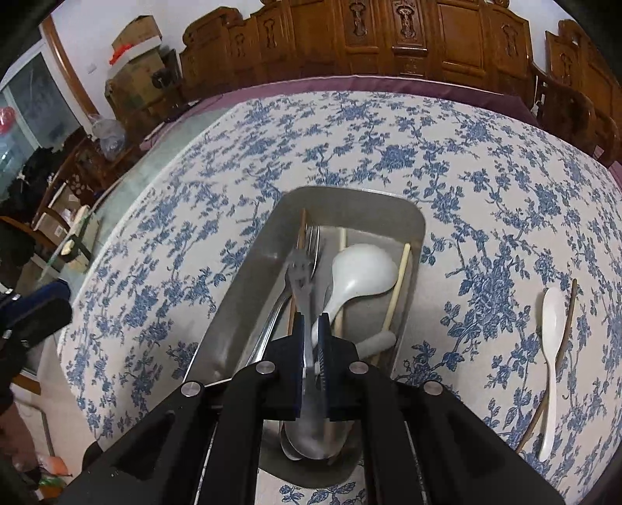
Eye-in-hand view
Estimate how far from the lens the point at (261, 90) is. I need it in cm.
Depth: 97.6 cm.
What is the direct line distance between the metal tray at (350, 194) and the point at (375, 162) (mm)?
That's roughly 130 mm.
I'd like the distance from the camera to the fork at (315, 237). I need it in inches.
Somewhere near 8.7 in.
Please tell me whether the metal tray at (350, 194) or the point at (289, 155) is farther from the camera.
the point at (289, 155)
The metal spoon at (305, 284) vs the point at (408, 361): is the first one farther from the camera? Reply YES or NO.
YES
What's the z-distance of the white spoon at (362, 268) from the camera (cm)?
Somewhere near 18.1 cm.
